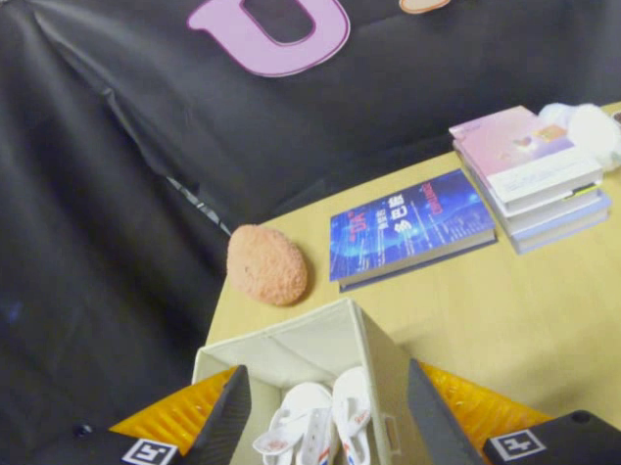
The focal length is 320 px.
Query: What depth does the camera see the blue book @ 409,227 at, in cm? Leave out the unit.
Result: 49.4
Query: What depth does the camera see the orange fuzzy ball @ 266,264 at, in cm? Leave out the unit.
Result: 52.2
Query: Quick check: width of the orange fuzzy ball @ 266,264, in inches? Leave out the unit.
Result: 6.1
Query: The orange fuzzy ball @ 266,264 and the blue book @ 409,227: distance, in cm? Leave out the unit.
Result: 24.1
